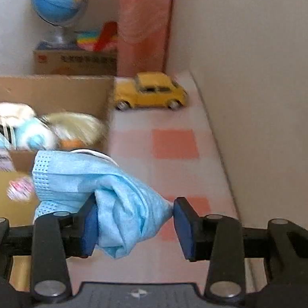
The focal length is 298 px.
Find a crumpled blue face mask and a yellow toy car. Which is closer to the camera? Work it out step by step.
Crumpled blue face mask: pixel (101, 191), depth ≈ 13.3 cm
Yellow toy car: pixel (149, 96), depth ≈ 42.2 cm
Depths: 13.3 < 42.2
Closer to the camera: crumpled blue face mask
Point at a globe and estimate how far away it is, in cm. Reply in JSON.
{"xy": [59, 0], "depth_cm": 94.9}
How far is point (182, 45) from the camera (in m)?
0.646
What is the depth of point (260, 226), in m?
0.238
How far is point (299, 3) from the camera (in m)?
0.184
